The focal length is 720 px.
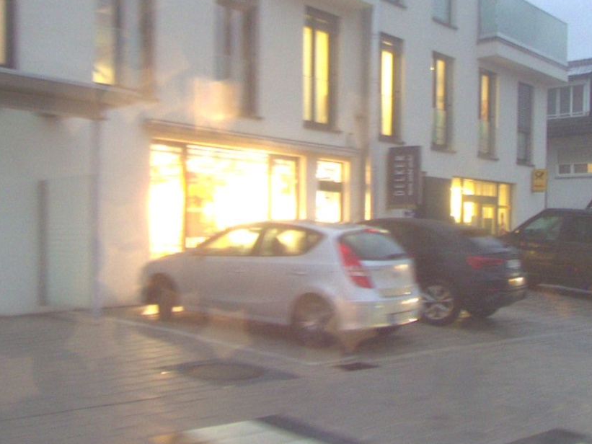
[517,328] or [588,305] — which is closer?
[517,328]

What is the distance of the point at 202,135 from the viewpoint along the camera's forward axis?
42.2 feet

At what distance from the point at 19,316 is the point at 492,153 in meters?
15.4

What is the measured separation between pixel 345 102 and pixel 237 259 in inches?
299

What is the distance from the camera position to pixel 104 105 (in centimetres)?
961

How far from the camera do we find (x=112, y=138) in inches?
450

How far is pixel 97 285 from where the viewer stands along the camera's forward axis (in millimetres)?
11246

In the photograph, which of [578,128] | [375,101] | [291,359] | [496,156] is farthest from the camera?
[578,128]

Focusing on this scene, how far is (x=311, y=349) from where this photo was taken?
8.21 meters

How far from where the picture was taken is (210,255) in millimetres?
9558

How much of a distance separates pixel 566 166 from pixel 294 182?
22820mm

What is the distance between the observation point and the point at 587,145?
33580 mm

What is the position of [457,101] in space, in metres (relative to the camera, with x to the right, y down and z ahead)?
(4.31, -3.09, 19.66)

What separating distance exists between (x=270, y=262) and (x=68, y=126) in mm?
4184

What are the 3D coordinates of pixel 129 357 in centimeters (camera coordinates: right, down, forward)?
(-172, 134, 724)

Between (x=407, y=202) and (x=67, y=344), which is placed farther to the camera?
(x=407, y=202)

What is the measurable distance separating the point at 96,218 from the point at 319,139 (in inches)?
271

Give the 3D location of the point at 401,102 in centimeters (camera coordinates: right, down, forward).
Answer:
(257, -279, 1775)

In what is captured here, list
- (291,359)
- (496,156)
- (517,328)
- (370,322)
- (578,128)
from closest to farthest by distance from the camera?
(291,359) → (370,322) → (517,328) → (496,156) → (578,128)

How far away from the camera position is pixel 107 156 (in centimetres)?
1137

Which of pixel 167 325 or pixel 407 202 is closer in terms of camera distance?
pixel 167 325

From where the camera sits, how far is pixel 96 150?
372 inches

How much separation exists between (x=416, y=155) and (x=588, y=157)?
19927mm
